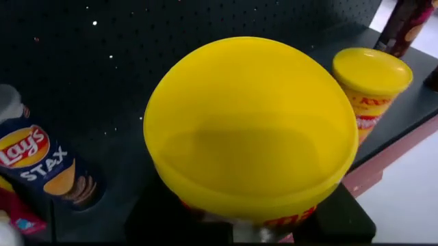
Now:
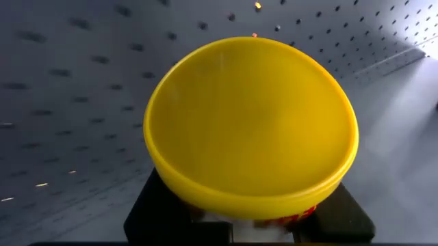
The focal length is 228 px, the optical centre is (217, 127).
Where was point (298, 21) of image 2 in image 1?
out of view
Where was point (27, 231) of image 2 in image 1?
[118, 117]
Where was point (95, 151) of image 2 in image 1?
[161, 65]
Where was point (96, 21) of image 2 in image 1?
out of view
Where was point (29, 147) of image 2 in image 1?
[133, 54]
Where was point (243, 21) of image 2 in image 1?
out of view
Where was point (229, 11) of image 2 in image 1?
out of view
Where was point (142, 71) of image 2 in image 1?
[190, 15]
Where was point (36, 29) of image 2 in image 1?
out of view
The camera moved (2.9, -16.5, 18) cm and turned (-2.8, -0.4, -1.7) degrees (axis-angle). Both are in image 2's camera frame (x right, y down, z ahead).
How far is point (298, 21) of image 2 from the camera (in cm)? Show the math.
Same point in image 1: out of view, so can't triangulate
Estimated depth ≈ 24.3 cm
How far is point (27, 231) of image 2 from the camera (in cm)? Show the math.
Same point in image 1: (118, 117)
Lens distortion: small
Corrected for the turn = (118, 117) rotated by (2.8, 0.4, 1.7) degrees = (120, 103)
Disparity in y = 103 - 231 = -128 px
Pixels from centre = 103 - 127 = -24 px
Depth = (focal length × move down - pixels from centre × move ahead) / disparity = (228 × (-16.5) - (-24) × 18) / (-128) = (-3762 - (-432)) / (-128) = -3330 / (-128) = 26.0 cm
